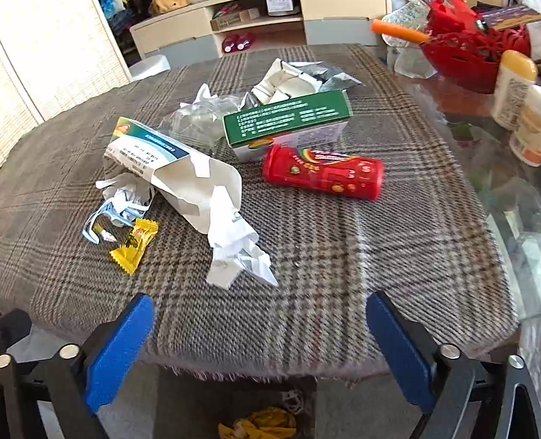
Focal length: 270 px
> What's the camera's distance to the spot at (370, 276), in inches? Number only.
6.4
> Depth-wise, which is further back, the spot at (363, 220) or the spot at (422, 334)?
spot at (363, 220)
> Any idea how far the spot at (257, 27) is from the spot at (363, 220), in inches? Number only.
66.7
